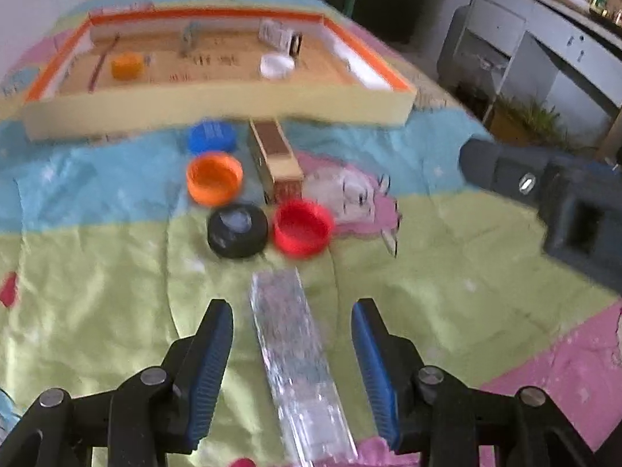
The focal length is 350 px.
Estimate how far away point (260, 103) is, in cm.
23.2
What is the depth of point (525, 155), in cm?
9.4
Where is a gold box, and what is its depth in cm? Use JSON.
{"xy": [274, 158], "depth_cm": 19.5}
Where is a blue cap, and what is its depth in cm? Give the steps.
Location: (212, 136)
Edges: (187, 139), (236, 134)
Size in the image = sqrt((236 - 187)^2 + (139 - 134)^2) = 49 px
Real size ≈ 3.1 cm
Depth = focal length * real size / size in the image = 350 * 3.1 / 49 = 22.1 cm
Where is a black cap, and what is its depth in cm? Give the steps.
Location: (237, 229)
Edges: (206, 235), (270, 227)
Size in the image = sqrt((270 - 206)^2 + (235 - 227)^2) = 64 px
Real size ≈ 3.0 cm
Depth = focal length * real size / size in the image = 350 * 3.0 / 64 = 16.4 cm
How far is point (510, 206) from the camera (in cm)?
23.4
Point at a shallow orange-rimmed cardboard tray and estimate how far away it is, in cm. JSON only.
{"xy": [217, 102], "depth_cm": 22.2}
